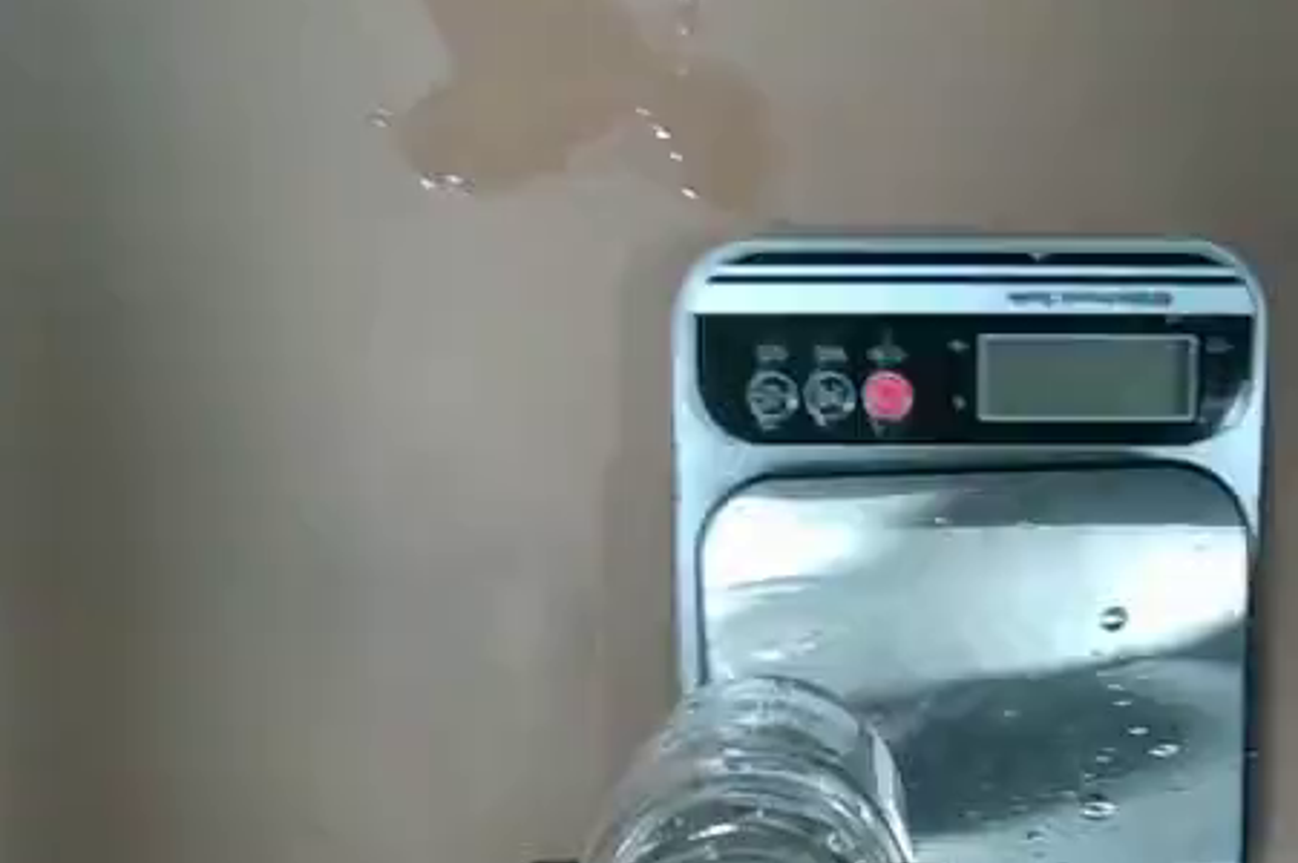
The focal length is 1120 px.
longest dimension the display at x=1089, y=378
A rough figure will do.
Approximately 5 cm
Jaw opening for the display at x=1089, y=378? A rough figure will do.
Approximately 2 cm
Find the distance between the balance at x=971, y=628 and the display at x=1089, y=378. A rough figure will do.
Approximately 7 cm
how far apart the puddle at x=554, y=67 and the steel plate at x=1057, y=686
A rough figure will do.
Approximately 20 cm
